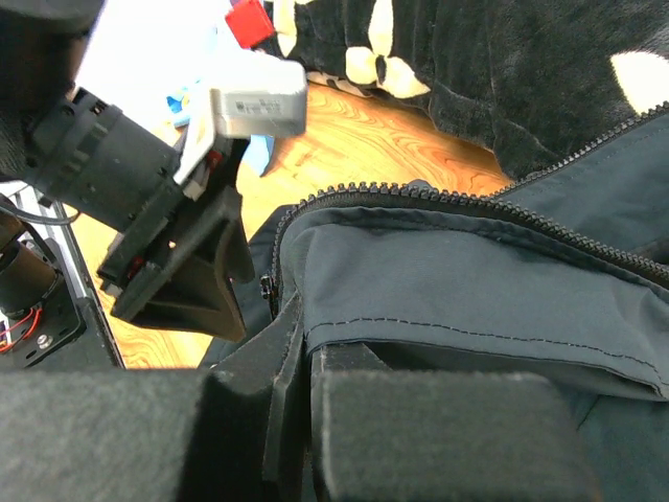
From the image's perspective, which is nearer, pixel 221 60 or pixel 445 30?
pixel 221 60

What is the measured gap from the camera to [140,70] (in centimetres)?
68.2

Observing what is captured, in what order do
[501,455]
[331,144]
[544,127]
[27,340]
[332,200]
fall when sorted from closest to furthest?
1. [501,455]
2. [332,200]
3. [544,127]
4. [27,340]
5. [331,144]

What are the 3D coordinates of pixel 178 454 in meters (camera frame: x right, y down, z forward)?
(-0.012, 0.016, 0.031)

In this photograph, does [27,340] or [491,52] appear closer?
[491,52]

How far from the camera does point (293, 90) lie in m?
0.179

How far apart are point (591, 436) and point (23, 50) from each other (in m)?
0.320

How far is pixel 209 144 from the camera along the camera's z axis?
0.622ft

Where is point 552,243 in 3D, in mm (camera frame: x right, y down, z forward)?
(94, -2, 172)

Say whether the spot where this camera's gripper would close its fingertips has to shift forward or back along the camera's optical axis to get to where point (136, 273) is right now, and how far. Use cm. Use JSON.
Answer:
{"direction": "forward", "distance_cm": 7.2}

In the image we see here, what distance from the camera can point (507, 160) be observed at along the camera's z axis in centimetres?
32.5

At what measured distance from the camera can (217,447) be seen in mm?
41

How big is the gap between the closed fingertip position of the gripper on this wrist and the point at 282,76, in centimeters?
10.0

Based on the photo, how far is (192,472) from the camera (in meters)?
0.034

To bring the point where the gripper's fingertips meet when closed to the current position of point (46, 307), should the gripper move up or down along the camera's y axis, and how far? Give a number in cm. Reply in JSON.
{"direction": "down", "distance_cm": 4.5}

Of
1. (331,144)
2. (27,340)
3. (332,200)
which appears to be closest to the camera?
(332,200)

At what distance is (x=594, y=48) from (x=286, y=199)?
311mm

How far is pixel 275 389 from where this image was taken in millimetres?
63

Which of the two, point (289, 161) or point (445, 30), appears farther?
point (289, 161)

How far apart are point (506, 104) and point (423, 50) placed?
11.8cm

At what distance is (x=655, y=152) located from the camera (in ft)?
0.712

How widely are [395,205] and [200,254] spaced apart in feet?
0.391

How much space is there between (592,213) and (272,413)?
0.235 m

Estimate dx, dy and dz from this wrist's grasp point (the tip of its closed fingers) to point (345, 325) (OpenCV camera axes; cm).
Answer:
(1.0, -0.2, -5.6)

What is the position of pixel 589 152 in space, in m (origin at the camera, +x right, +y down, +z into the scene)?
(0.155, -0.058, 0.242)

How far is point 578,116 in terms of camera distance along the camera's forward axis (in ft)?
0.862

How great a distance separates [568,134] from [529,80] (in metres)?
0.053
